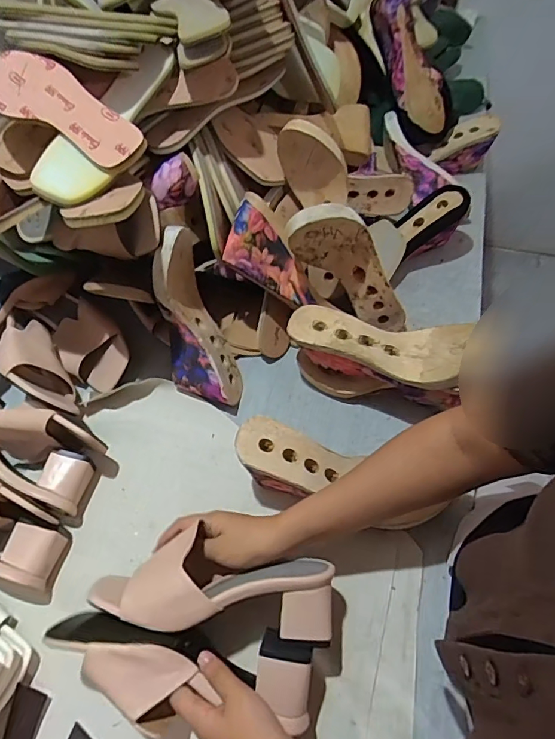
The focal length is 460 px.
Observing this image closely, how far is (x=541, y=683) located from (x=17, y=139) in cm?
73.2

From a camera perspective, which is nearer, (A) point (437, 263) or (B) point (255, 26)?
(B) point (255, 26)

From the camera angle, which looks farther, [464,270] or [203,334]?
[464,270]

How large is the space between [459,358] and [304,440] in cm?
19.9

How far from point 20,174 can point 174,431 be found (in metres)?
0.382

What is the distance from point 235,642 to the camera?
19.79 inches

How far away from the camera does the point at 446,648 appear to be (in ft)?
1.206

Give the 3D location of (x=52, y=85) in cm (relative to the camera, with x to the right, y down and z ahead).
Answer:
(-25.0, -31.6, 50.0)

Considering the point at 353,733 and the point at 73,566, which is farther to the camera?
the point at 73,566

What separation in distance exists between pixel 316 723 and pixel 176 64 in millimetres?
703

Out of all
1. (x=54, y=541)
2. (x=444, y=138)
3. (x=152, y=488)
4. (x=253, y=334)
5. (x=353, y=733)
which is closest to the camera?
(x=353, y=733)

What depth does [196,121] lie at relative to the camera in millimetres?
586

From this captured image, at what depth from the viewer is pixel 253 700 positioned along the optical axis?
1.266 feet

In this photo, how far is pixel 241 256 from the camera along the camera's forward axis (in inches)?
22.50

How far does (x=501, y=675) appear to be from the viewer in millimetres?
280

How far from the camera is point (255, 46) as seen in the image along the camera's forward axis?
1.922ft

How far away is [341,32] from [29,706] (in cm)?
102.7

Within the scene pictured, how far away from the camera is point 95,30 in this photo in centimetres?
48.3

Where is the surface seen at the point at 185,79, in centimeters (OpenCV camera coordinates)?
(-10.7, -33.8, 52.5)

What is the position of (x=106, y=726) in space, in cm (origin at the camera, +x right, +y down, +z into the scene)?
(-16.7, 34.8, 46.0)

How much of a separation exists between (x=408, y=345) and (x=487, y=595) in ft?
0.988

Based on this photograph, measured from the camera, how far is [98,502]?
0.565 m

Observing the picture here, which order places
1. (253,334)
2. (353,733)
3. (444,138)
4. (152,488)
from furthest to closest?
1. (444,138)
2. (253,334)
3. (152,488)
4. (353,733)
